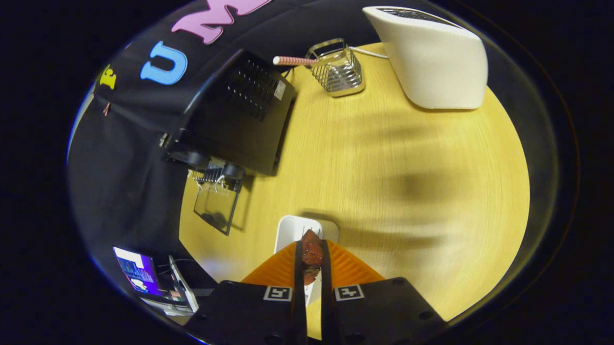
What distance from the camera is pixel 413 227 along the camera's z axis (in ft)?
0.517

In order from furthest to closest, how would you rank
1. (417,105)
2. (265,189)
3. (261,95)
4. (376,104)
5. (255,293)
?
(265,189)
(261,95)
(376,104)
(417,105)
(255,293)

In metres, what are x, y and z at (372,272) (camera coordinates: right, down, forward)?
(0.040, 0.071, 0.080)

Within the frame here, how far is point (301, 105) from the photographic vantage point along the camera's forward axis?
33.6 centimetres

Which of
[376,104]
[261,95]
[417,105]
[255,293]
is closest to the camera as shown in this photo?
[255,293]

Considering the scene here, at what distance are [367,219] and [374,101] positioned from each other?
20.7 centimetres

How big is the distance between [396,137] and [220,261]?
535 mm

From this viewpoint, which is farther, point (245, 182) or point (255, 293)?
point (245, 182)

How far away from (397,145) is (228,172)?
0.828 feet

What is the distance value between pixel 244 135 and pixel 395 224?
0.258m

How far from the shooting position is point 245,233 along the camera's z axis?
32.3 cm

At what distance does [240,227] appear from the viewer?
0.337 metres

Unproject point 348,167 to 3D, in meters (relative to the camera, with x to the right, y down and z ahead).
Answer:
(0.057, -0.008, 0.229)

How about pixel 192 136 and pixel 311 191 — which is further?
pixel 311 191

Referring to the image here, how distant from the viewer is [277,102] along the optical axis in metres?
0.304

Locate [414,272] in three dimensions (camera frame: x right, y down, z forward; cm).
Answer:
(12.8, 13.7, 13.4)

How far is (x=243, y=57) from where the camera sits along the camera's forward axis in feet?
0.730

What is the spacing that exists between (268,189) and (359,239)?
19.2cm

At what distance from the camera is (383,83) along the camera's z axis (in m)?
0.234

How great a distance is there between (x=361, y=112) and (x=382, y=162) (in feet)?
0.338

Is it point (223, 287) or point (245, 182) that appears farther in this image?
point (245, 182)

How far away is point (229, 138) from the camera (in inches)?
8.82

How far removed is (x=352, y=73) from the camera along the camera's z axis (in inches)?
9.36
